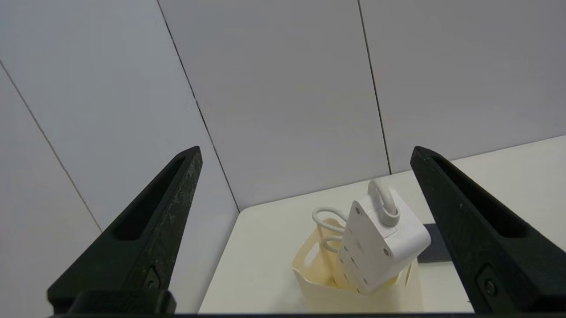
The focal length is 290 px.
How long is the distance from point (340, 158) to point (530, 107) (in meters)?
0.421

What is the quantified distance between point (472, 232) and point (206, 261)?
537 millimetres

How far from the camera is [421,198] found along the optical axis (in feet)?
1.880

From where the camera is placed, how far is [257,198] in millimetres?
766

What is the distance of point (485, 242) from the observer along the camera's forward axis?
0.077 m

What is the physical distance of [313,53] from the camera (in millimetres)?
610

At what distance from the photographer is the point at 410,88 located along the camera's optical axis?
62.5cm

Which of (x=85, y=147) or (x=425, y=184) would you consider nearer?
(x=425, y=184)

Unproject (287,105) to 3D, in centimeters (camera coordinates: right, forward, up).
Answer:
(1.0, 65.9, 12.3)

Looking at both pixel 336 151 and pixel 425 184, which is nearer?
pixel 425 184

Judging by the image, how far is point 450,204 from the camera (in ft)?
0.312

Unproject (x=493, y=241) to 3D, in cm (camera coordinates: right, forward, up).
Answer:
(5.5, 7.5, -2.2)

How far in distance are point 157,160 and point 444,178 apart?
0.453 meters

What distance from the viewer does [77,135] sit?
1.067 feet

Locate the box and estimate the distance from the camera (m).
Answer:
[318, 288], 0.301 m

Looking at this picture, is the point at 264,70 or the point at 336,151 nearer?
the point at 264,70

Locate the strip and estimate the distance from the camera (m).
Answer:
[380, 244], 0.193 m

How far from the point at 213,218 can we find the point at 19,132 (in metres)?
0.400

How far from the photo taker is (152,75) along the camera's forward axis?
50.8 cm
